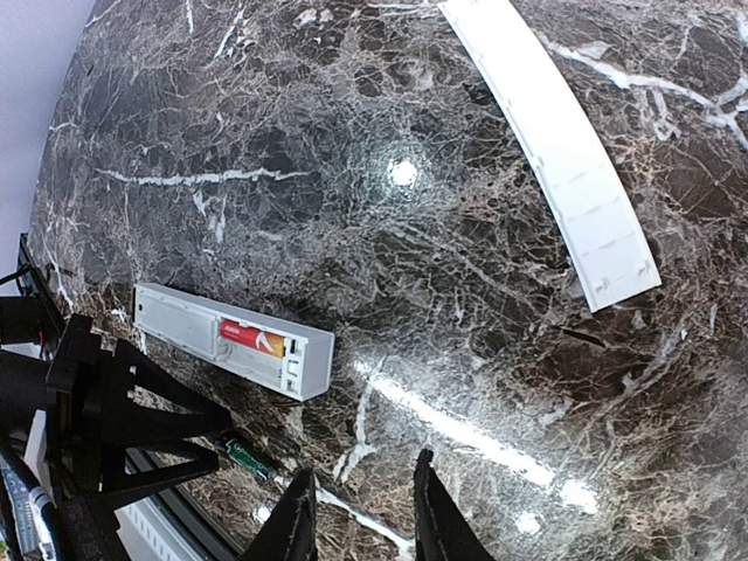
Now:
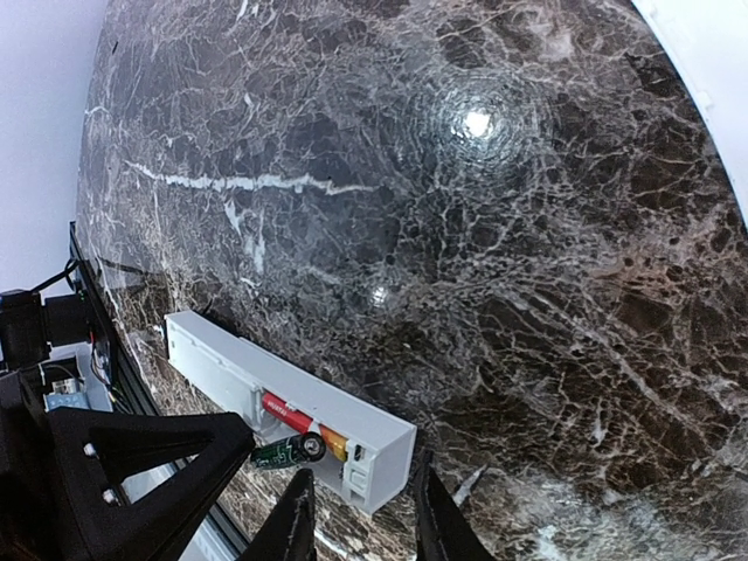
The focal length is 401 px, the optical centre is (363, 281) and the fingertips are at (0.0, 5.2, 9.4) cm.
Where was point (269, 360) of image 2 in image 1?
[224, 305]
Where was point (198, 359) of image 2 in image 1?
[165, 311]
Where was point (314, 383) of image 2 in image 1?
[259, 315]
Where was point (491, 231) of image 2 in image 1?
[381, 192]
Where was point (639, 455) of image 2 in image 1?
[490, 325]
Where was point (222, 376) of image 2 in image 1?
[186, 318]
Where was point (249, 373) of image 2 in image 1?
[210, 309]
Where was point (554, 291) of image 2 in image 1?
[420, 222]
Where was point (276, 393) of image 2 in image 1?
[231, 318]
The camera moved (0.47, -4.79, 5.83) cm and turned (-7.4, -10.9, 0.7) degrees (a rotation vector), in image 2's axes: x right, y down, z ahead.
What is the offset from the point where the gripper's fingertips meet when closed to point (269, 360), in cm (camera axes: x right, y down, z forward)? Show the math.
Match in image 1: (224, 305)
Lens distortion: small
Without the rotation = (224, 305) rotated by (7.4, 10.9, -0.7) degrees = (305, 254)
Disparity in y = 254 - 360 = -106 px
Pixels from centre = 254 - 281 = -27 px
Depth = (focal length × move down - pixels from centre × move ahead) / disparity = (401 × (-4.79) - (-27) × 5.83) / (-106) = (-1920.79 - (-157.41)) / (-106) = -1763.38 / (-106) = 16.6 cm
Right of the camera ≈ -4.0 cm
Down from the camera ≈ 3.4 cm
Offset = (right, down, depth) - fingertips = (-4.0, 3.4, 16.6) - (0.0, 5.2, 9.4) = (-4.0, -1.8, 7.2) cm
Between the fingers? no
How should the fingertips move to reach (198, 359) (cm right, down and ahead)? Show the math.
Match in image 1: (165, 311)
Lens distortion: significant, but it mostly cancels in the depth
Without the rotation = (165, 311) rotated by (7.4, 10.9, -0.7) degrees = (253, 260)
Disparity in y = 260 - 359 = -99 px
Pixels from centre = 260 - 281 = -21 px
Depth = (focal length × move down - pixels from centre × move ahead) / disparity = (401 × (-4.79) - (-21) × 5.83) / (-99) = (-1920.79 - (-122.43)) / (-99) = -1798.36 / (-99) = 18.2 cm
Right of the camera ≈ -8.1 cm
Down from the camera ≈ 3.8 cm
Offset = (right, down, depth) - fingertips = (-8.1, 3.8, 18.2) - (0.0, 5.2, 9.4) = (-8.1, -1.4, 8.8) cm
Between the fingers? no
